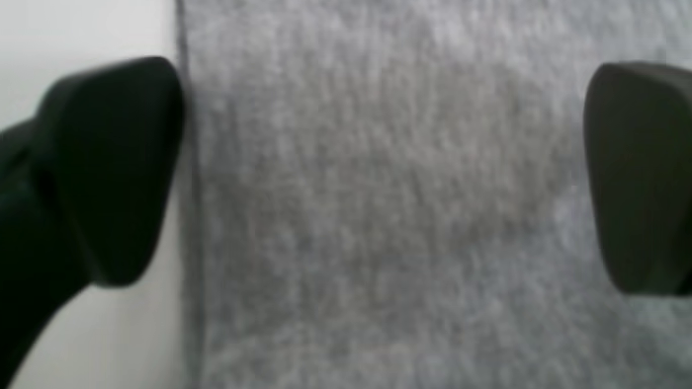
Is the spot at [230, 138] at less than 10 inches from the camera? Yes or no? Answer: Yes.
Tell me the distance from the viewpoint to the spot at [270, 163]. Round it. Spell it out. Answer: Five inches.
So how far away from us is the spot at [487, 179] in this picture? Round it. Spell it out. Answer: Five inches.
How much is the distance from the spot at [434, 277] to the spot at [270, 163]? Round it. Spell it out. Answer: Two inches.
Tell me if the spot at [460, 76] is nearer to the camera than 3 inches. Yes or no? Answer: No.
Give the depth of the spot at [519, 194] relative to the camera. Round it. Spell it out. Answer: Five inches.
